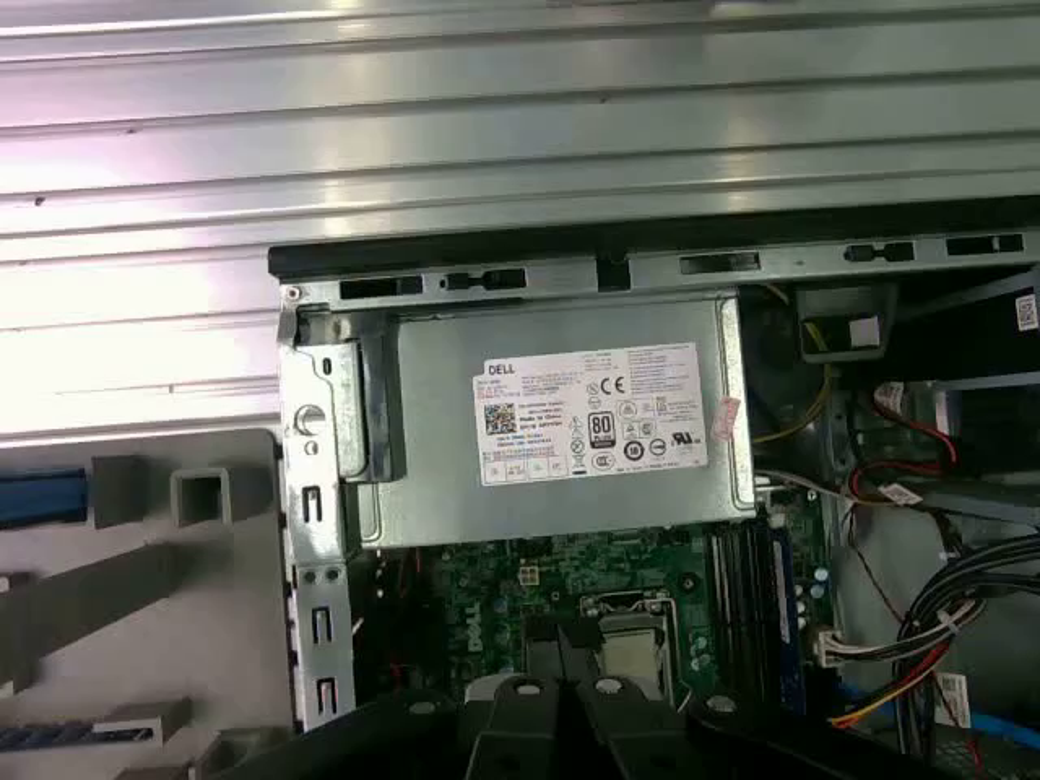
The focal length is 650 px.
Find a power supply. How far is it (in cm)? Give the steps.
Pixel: (553, 421)
Opposite edges: (537, 302), (556, 532)
Apparent size = √((556 - 537)² + (532 - 302)²) = 231 px
Actual size ≈ 7.8 cm
Distance = focal length · actual size / apparent size = 650 · 7.8 / 231 = 21.9 cm
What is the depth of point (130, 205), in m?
0.379
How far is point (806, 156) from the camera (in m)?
0.387
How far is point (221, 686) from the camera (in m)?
0.359
